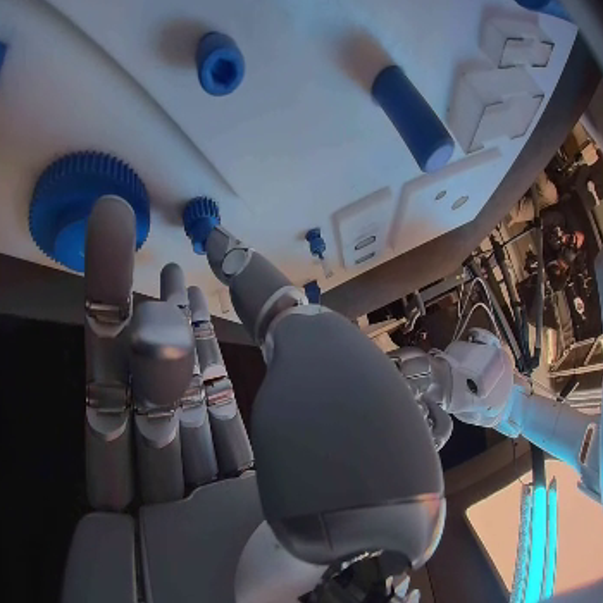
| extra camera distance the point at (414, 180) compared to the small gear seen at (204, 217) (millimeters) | 68 |
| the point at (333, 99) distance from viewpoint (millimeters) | 90 |
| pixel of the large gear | (80, 205) |
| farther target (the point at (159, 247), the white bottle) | not in view |
